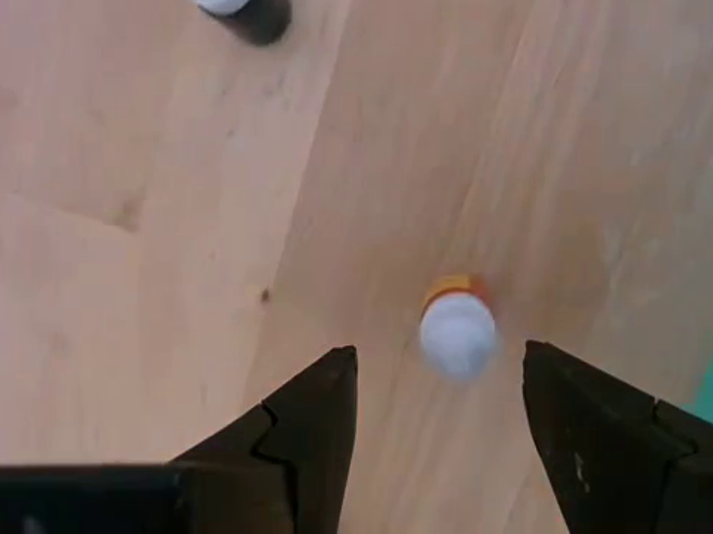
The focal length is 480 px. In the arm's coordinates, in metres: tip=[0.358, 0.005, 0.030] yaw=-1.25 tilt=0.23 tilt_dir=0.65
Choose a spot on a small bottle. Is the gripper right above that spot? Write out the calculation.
Small bottle: pixel (458, 327)
Where the gripper would land: (436, 355)
Offset right in the picture ≈ 0.004 m
Offset up in the picture ≈ 0.007 m
Picture right, in the arm's axes = (cos(yaw), sin(yaw)) = (cos(-1.25), sin(-1.25)) = (0.315, -0.949)
Picture up, in the arm's axes = (-sin(yaw), cos(yaw)) = (0.949, 0.315)
Move = offset right × picture right + offset up × picture up = 0.004 × (0.315, -0.949) + 0.007 × (0.949, 0.315) = (0.008, -0.002) m
Target = tip + move = (0.358, 0.005) + (0.008, -0.002) = (0.366, 0.003) m
Distance to move = √(0.008² + (-0.002)²) = 0.008 m
Lined up (within 0.02 m)? 0.008 < 0.02, so yes
